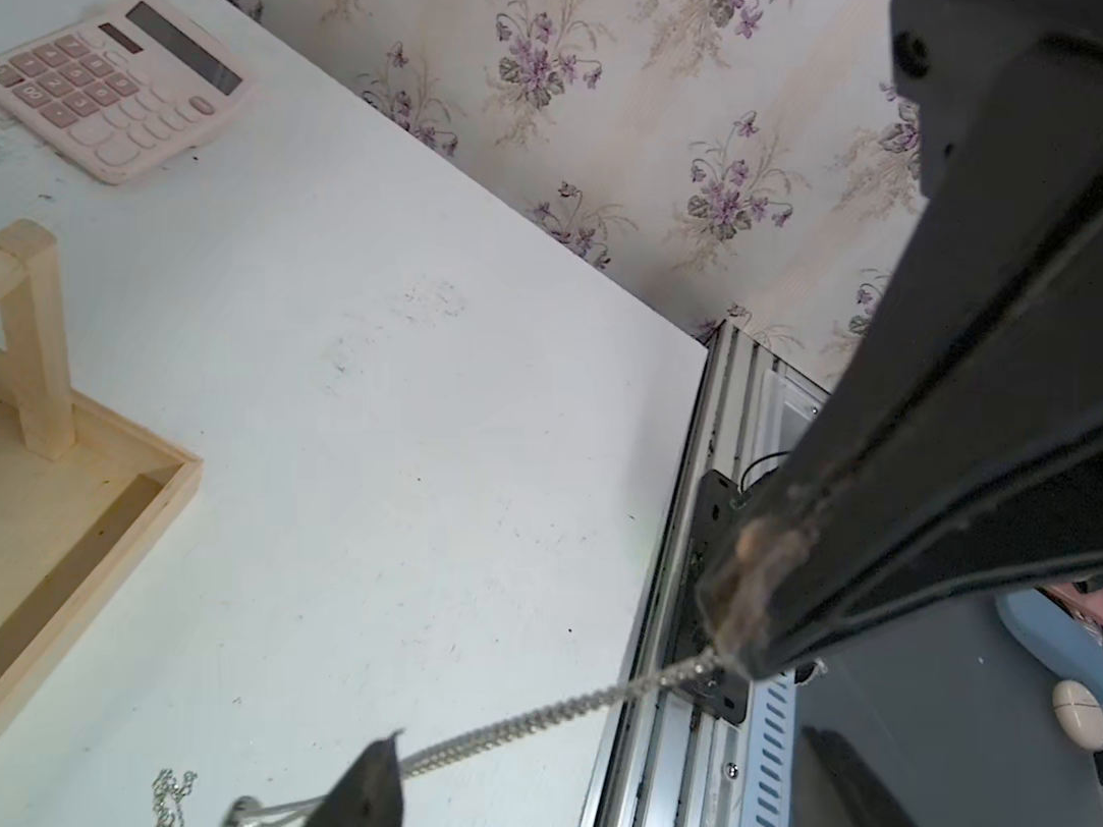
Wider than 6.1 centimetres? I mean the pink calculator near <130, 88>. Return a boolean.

true

